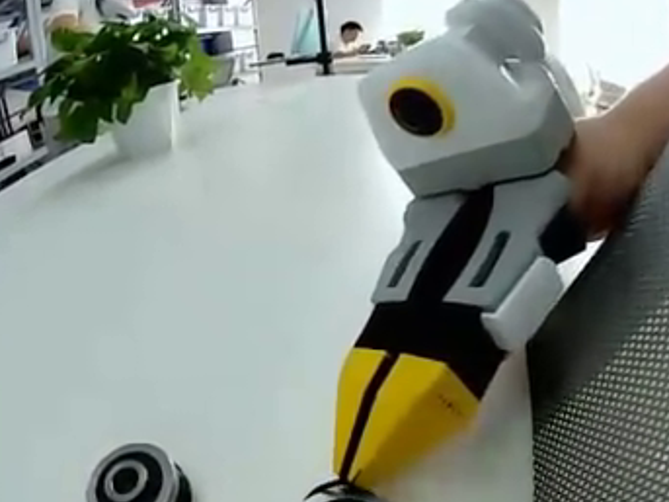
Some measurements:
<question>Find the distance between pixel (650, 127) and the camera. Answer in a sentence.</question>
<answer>From the look of it, pixel (650, 127) is 16.3 cm from the camera.</answer>
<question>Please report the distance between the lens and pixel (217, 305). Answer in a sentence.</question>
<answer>The camera's distance to pixel (217, 305) comes out to 25.7 cm.</answer>
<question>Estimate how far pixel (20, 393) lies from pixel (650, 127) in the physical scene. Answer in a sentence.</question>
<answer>The 3D distance between pixel (650, 127) and pixel (20, 393) comes to 40.0 cm.</answer>
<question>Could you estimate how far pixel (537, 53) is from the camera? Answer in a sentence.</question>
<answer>Pixel (537, 53) is at a depth of 13.4 cm.</answer>
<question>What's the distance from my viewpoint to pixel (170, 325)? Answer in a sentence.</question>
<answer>Along the camera's viewing axis, pixel (170, 325) is 24.5 cm out.</answer>
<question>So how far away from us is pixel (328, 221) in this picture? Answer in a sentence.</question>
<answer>The z-distance from the camera to pixel (328, 221) is 35.1 cm.</answer>
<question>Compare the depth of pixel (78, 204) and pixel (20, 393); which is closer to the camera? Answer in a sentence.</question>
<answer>Pixel (78, 204) and pixel (20, 393) differ in depth, and the closer of them is pixel (20, 393).</answer>
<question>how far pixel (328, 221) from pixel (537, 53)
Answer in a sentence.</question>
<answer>The straight-line distance between pixel (328, 221) and pixel (537, 53) is 23.7 cm.</answer>
